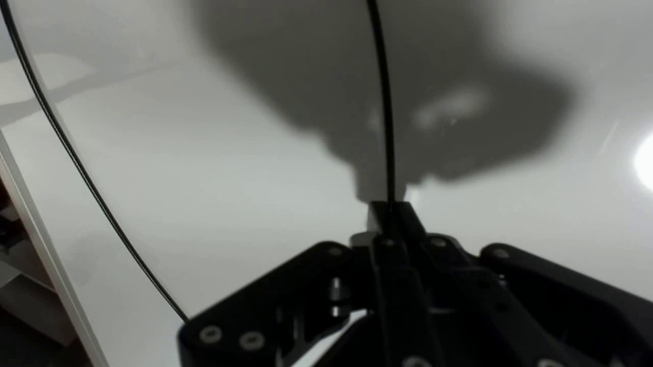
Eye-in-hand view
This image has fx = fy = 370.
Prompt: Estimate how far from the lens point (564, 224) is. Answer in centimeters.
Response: about 16.0 cm

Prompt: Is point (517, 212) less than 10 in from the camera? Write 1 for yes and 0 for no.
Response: 1

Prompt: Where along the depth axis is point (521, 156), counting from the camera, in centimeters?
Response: about 15.0 cm

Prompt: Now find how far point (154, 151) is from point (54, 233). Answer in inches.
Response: about 7.8 in

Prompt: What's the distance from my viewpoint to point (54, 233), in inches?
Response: about 13.5 in

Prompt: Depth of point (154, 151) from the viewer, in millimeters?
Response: about 228 mm

